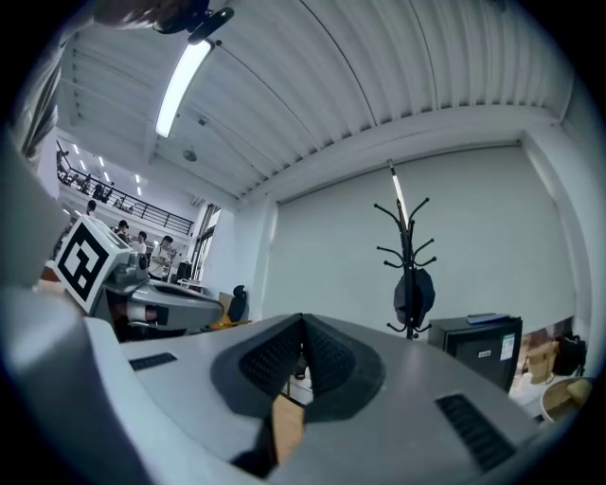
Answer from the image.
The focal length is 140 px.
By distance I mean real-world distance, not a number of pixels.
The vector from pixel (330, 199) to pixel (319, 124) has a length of 91 cm.
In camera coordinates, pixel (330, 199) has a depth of 173 cm.
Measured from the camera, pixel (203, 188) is 230 cm away.
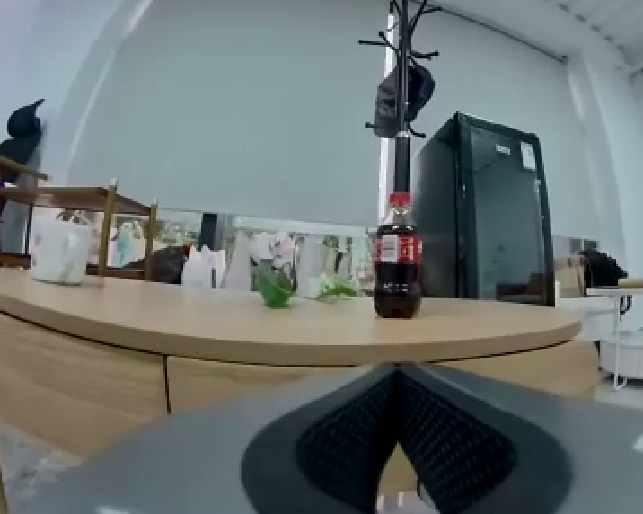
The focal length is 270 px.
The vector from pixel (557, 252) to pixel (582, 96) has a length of 153 cm.
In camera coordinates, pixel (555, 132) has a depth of 141 cm.
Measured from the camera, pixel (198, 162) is 133 cm away.
